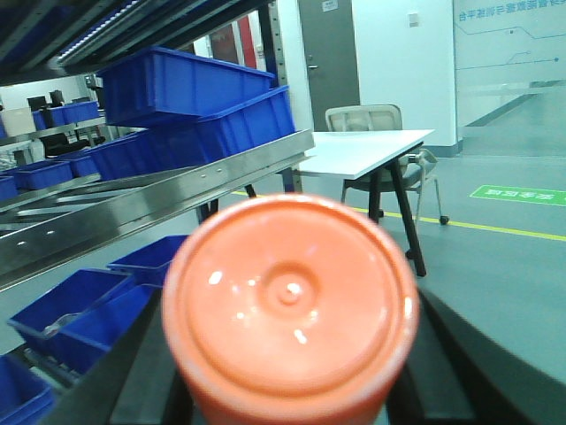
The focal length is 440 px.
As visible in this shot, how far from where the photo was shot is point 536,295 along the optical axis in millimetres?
2737

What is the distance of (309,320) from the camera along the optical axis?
0.083 metres

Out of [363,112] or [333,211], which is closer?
[333,211]

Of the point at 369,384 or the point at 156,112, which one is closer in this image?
the point at 369,384

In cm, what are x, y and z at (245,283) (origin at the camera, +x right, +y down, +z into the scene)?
(-0.7, 1.7, 8.6)

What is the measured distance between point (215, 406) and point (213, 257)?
28 millimetres

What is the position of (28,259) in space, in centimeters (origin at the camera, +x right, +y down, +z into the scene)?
(-48.3, 11.7, 83.2)

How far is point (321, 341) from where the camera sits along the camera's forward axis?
80mm

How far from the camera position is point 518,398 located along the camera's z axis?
6.7 centimetres

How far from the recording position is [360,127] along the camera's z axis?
3.354 meters

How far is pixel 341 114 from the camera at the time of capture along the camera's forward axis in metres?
3.442

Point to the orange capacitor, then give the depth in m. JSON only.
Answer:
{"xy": [291, 302], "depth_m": 0.085}

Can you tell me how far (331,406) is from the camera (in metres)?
0.073

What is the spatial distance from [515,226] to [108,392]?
161.22 inches

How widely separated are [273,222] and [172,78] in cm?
117.7

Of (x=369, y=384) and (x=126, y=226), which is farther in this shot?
(x=126, y=226)

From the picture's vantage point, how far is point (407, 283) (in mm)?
86

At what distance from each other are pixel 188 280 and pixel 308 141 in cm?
129.3
